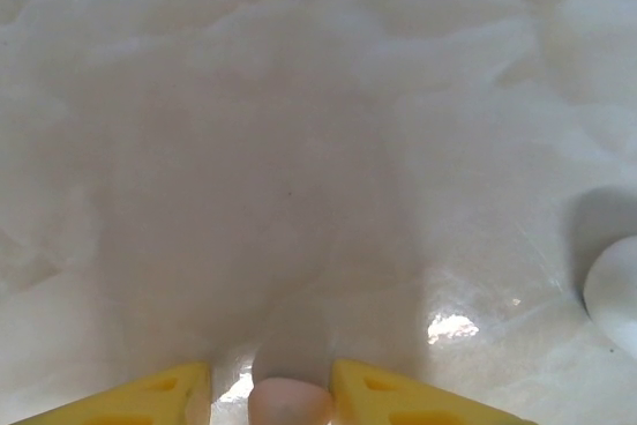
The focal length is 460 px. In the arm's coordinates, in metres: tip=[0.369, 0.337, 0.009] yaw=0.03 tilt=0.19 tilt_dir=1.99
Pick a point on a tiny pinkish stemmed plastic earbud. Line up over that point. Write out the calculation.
Tiny pinkish stemmed plastic earbud: pixel (289, 411)
Going straight down, the gripper lands at: (271, 383)
Error right in the picture ≈ 0.003 m
Error up in the picture ≈ -0.002 m
Picture right, in the arm's axes = (cos(yaw), sin(yaw)) = (cos(0.03), sin(0.03)) = (1.000, 0.030)
Picture up, in the arm's axes = (-sin(yaw), cos(yaw)) = (-0.030, 1.000)
Move = error right × picture right + error up × picture up = 0.003 × (1.000, 0.030) + (-0.002) × (-0.030, 1.000) = (0.003, -0.002) m
New position = tip + move = (0.369, 0.337) + (0.003, -0.002) = (0.372, 0.335) m
Distance to move = √(0.003² + (-0.002)²) = 0.004 m
Already lined up (within 0.02 m)? 0.004 < 0.02, so yes
